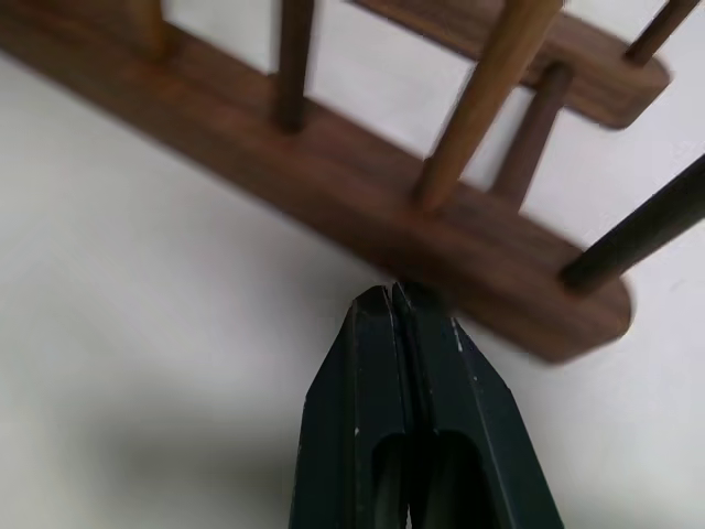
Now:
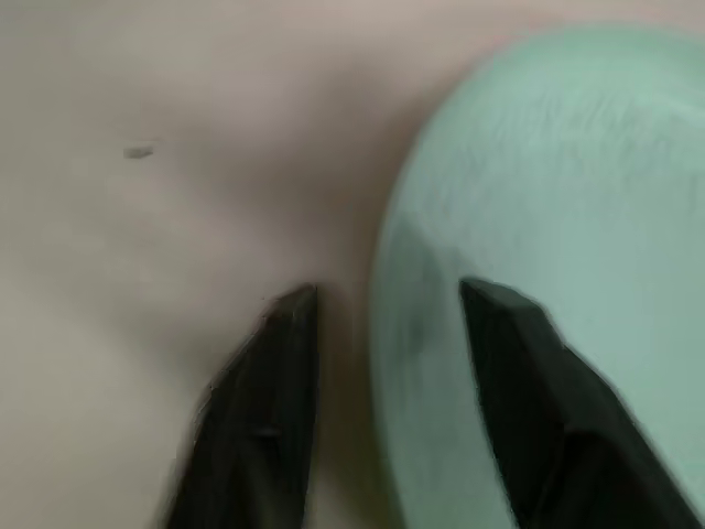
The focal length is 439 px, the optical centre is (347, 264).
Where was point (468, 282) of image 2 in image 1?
on the gripper
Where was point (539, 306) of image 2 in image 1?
on the gripper
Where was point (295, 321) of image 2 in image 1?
on the gripper
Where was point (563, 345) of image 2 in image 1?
on the gripper
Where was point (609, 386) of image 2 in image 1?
on the gripper
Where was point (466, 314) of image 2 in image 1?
on the gripper
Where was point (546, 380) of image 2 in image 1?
on the gripper
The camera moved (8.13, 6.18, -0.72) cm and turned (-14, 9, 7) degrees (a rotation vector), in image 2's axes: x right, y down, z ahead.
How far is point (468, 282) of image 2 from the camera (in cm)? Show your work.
In image 1: it moves with the camera, so can't triangulate
Estimated depth ≈ 9.0 cm
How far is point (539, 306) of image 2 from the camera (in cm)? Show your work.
In image 1: it moves with the camera, so can't triangulate
Estimated depth ≈ 7.8 cm
